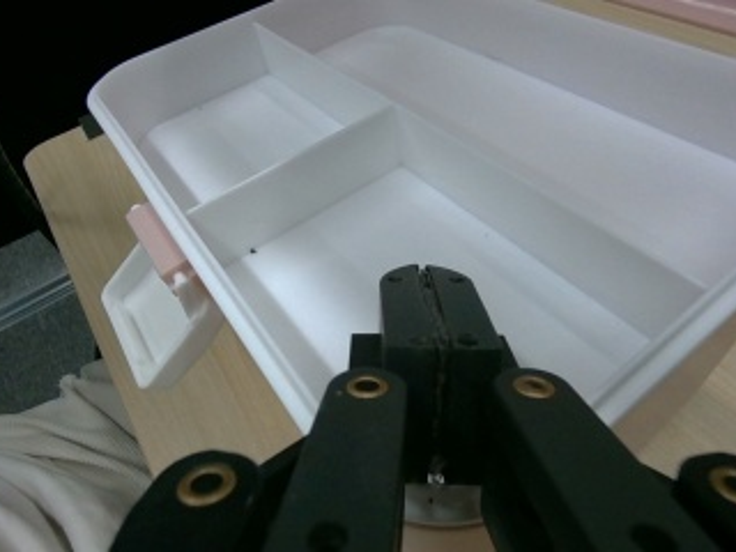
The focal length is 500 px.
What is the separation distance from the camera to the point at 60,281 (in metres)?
1.192

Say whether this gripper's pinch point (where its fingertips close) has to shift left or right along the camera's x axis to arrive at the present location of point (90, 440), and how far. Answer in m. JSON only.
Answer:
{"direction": "left", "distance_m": 0.187}

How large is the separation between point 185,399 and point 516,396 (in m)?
0.214

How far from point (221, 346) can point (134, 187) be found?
175mm

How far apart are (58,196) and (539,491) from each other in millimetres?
417

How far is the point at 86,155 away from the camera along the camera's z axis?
410mm

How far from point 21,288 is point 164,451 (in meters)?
1.213

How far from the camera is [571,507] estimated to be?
0.051m

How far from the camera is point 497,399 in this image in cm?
7.1

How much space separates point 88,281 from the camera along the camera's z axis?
314 millimetres

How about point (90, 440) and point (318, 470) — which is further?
point (90, 440)

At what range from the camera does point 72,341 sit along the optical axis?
3.527ft

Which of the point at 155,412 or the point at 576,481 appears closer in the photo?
the point at 576,481

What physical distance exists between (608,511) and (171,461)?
0.716 ft

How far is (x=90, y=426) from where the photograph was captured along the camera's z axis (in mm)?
325

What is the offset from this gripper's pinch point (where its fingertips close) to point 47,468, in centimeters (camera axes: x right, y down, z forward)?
(-19.8, 10.3, 17.9)

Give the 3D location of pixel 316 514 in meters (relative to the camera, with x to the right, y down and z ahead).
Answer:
(-0.005, 0.024, 0.049)

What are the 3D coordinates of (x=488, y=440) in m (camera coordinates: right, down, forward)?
(0.019, 0.026, 0.079)

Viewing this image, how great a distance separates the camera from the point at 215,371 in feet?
0.839

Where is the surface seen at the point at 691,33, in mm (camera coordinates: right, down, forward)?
(271, -204, 410)

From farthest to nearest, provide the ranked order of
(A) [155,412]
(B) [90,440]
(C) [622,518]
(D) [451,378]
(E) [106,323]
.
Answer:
(B) [90,440]
(E) [106,323]
(A) [155,412]
(D) [451,378]
(C) [622,518]

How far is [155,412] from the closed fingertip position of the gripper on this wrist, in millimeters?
185

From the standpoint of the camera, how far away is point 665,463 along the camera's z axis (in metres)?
0.197

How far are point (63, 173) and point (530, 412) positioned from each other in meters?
0.434

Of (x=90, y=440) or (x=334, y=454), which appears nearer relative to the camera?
(x=334, y=454)

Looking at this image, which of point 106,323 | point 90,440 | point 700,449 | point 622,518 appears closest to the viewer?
point 622,518

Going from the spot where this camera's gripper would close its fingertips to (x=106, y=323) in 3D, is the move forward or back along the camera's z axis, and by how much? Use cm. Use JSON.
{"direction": "forward", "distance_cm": 17.4}
